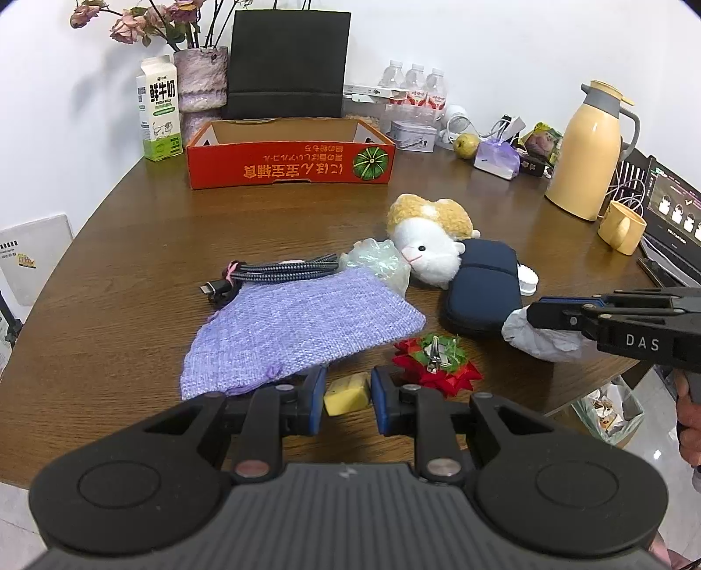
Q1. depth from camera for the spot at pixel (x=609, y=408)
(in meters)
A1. 0.686 m from the camera.

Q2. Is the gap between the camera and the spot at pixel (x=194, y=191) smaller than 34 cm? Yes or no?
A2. no

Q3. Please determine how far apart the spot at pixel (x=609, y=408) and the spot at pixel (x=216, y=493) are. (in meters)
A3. The distance is about 1.056 m.

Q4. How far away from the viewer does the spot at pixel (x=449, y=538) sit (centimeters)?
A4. 4.0 cm, roughly.

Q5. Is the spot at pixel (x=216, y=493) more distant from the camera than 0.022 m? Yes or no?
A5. yes

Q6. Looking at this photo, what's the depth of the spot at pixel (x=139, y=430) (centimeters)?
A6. The spot at pixel (x=139, y=430) sits about 6.4 cm away.

